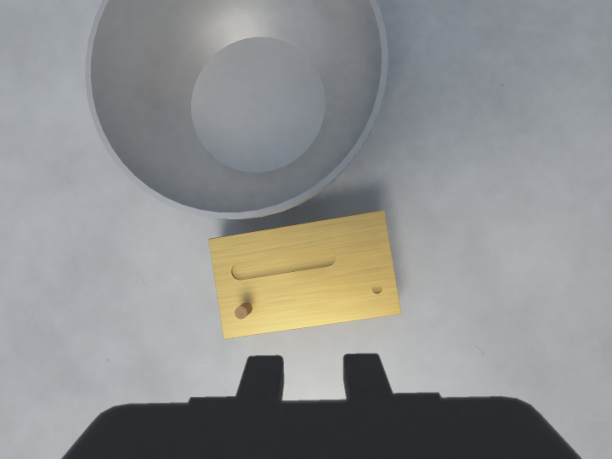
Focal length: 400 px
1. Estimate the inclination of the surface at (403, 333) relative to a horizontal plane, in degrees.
Roughly 0 deg
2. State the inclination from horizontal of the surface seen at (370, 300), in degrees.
Roughly 0 deg
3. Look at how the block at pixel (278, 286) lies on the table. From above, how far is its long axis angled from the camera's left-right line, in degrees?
Roughly 9 deg
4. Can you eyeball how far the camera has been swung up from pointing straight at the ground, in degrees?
Roughly 6 deg
